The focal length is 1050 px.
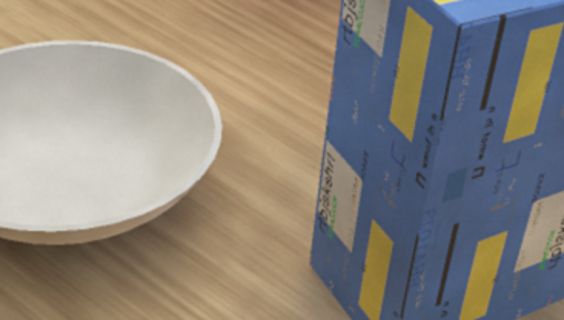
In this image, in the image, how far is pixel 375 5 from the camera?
0.345 m

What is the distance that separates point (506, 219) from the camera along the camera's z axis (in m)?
0.379

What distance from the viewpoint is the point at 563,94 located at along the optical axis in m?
0.351

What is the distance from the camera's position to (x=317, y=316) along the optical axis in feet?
1.391

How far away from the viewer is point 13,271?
433 mm

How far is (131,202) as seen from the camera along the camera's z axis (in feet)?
1.519

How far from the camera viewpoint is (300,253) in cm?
45.1
